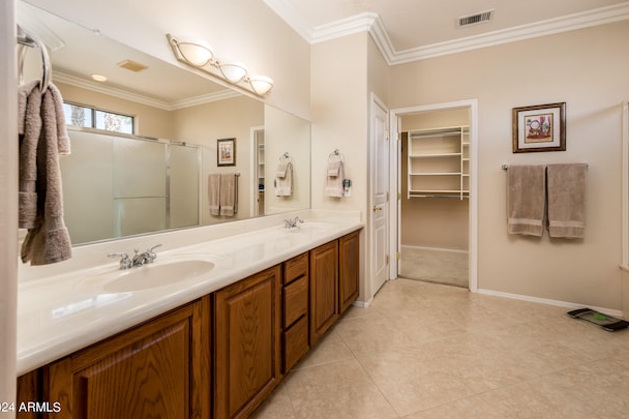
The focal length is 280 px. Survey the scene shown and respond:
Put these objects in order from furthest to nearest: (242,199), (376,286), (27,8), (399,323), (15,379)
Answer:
(376,286)
(399,323)
(242,199)
(27,8)
(15,379)

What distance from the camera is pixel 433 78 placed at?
3.18 m

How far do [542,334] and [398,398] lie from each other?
4.83 feet

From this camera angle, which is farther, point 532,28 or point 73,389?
point 532,28

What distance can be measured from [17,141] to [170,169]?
1.09 m

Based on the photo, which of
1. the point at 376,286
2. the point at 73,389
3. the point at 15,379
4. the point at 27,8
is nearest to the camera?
the point at 15,379

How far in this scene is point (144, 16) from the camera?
1390mm

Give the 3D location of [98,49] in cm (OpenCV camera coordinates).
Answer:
(-95, -70, 124)

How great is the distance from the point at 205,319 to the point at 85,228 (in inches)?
26.5

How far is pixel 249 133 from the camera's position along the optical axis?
209 cm

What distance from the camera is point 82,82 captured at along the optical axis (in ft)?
3.96

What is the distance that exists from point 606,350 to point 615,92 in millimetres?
2190

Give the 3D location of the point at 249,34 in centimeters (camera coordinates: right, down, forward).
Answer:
(-48, -129, 208)

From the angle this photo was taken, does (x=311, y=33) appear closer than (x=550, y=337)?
No

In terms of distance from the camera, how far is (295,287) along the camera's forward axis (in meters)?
1.64

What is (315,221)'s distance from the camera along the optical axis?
9.09ft

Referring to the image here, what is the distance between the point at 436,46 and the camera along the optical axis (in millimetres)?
3100

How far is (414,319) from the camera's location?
2.49 metres

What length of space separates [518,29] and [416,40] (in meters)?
0.96

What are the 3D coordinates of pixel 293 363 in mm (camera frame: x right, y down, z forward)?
(-121, 882, 1629)

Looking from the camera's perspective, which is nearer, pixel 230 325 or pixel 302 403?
pixel 230 325

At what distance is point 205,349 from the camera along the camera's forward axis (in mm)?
1064

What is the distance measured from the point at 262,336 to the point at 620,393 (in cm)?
200
